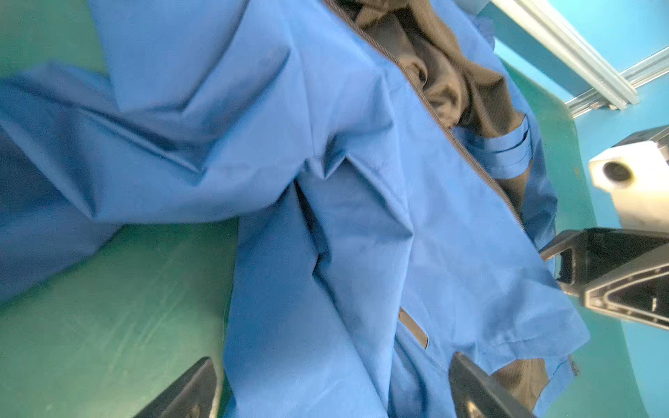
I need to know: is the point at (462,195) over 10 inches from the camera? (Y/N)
N
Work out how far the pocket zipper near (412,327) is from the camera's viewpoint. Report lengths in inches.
8.5 inches
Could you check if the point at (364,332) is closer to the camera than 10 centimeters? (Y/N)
N
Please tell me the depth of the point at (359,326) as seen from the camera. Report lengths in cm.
17.0 centimeters
